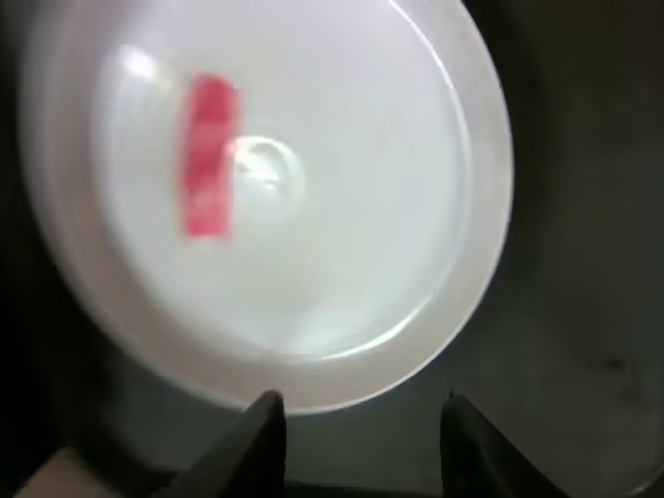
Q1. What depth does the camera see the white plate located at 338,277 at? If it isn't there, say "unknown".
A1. 183 mm

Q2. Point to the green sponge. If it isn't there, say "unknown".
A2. unknown

